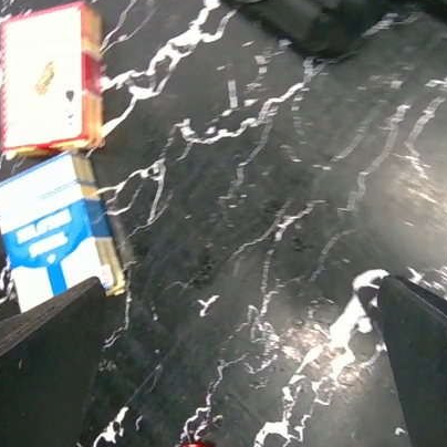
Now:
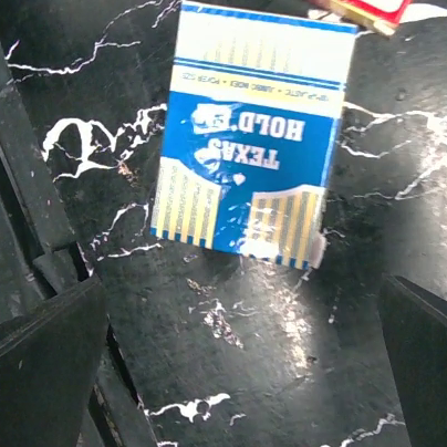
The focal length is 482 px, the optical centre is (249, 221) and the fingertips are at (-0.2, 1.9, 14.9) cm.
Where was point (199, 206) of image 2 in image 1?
[40, 284]
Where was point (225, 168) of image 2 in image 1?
[43, 257]
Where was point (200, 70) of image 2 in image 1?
[11, 215]
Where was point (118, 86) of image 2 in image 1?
out of view
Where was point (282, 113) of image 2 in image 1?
[56, 212]
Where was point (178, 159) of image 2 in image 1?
[21, 265]
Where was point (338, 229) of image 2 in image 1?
[132, 260]
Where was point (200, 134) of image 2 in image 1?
[24, 246]
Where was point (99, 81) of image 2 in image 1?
out of view
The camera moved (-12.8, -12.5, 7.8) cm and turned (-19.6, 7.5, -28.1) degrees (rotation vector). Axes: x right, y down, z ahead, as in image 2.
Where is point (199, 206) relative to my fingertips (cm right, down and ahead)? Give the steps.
In image 1: (40, 284)
Lens distortion: small
With the camera's turn undone = (40, 284) rotated by (19.6, -7.5, 28.1) degrees = (-15, -16)
Disparity in y = -16 − 206 = -222 px
Pixels from centre = -16 − 221 = -237 px
Depth = (focal length × move down − pixels from centre × move ahead) ÷ disparity = (482 × (-12.5) − (-237) × 7.8) ÷ (-222) = (-6025 − (-1848.6)) ÷ (-222) = -4176.4 ÷ (-222) = 18.8 cm
Right of the camera = (x − centre x) × depth ÷ focal length = (199 − 249) × 18.8 ÷ 482 = -2.0 cm
Down from the camera = (y − centre y) × depth ÷ focal length = (206 − 221) × 18.8 ÷ 482 = -0.6 cm
Offset = (right, down, depth) − fingertips = (-2.0, -0.6, 18.8) − (-0.2, 1.9, 14.9) = (-1.8, -2.5, 3.9) cm
Is that point where the fingertips would close? no
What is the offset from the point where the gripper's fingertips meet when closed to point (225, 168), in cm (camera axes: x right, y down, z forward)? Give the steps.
In image 1: (43, 257)
Lens distortion: small
With the camera's turn undone = (43, 257) rotated by (19.6, -7.5, 28.1) degrees = (-1, -44)
Disparity in x = -1 − 225 = -226 px
Pixels from centre = -1 − 249 = -250 px
Depth = (focal length × move right − pixels from centre × move ahead) ÷ disparity = (482 × (-12.8) − (-250) × 7.8) ÷ (-226) = (-6169.6 − (-1950)) ÷ (-226) = -4219.6 ÷ (-226) = 18.7 cm
Right of the camera = (x − centre x) × depth ÷ focal length = (225 − 249) × 18.7 ÷ 482 = -0.9 cm
Down from the camera = (y − centre y) × depth ÷ focal length = (168 − 221) × 18.7 ÷ 482 = -2.1 cm
Offset = (right, down, depth) − fingertips = (-0.9, -2.1, 18.7) − (-0.2, 1.9, 14.9) = (-0.7, -4.0, 3.8) cm
Is that point where the fingertips would close? no
